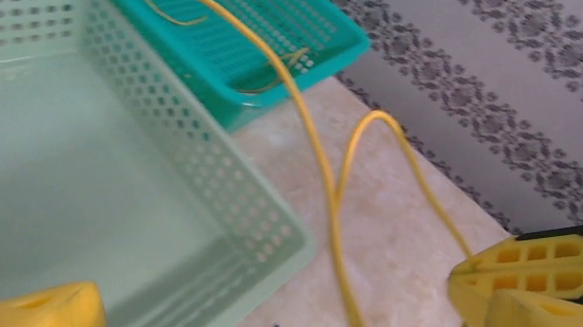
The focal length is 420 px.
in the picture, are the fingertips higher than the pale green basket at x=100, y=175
No
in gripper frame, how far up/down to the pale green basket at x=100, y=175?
10.1 cm down
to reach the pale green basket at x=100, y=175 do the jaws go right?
No
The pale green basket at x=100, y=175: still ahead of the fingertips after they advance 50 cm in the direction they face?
No
